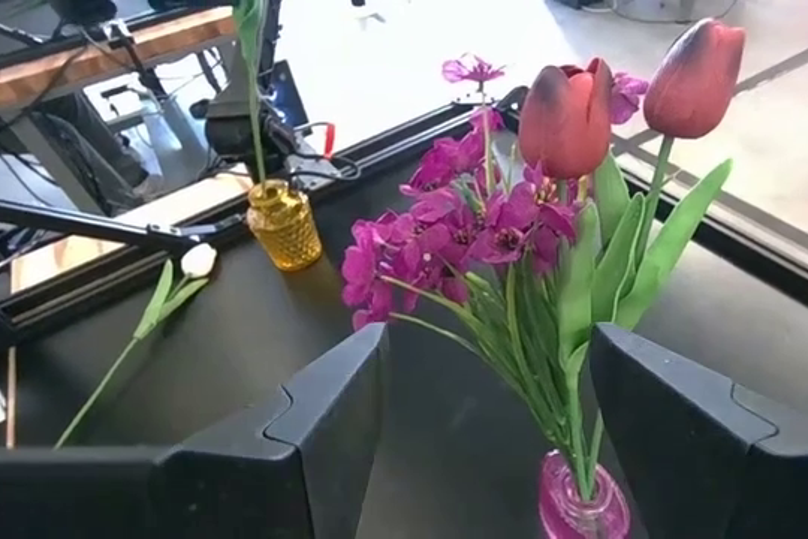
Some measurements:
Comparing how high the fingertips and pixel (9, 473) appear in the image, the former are higher.
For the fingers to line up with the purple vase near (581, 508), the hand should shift 6.7 centimetres to the right.
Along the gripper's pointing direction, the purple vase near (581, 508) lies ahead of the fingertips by 13.2 centimetres.
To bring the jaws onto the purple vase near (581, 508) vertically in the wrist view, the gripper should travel 19.1 centimetres down.
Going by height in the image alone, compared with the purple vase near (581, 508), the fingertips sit higher.
